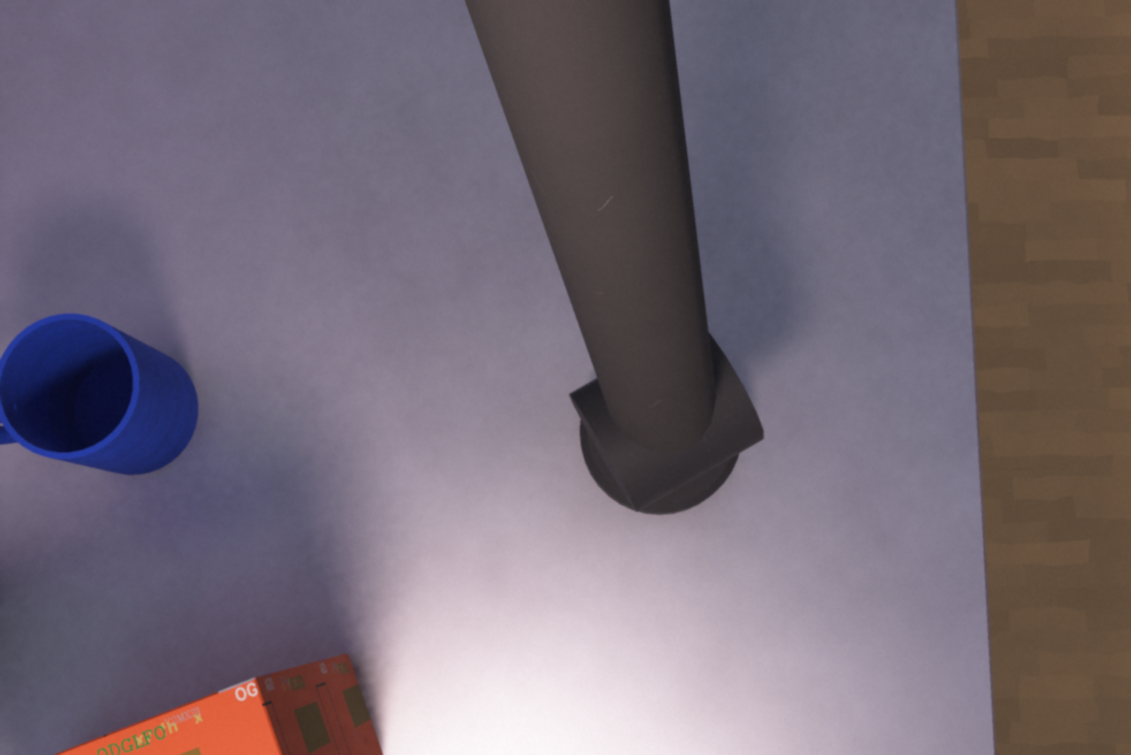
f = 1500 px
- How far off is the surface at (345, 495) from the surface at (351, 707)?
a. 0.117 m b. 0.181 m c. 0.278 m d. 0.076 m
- a. 0.117 m
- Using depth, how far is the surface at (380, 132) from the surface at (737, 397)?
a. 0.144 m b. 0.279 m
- b. 0.279 m
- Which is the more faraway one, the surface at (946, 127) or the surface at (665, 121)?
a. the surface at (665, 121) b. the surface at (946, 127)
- b. the surface at (946, 127)
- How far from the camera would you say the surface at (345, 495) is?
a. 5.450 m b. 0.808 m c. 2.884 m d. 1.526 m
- b. 0.808 m
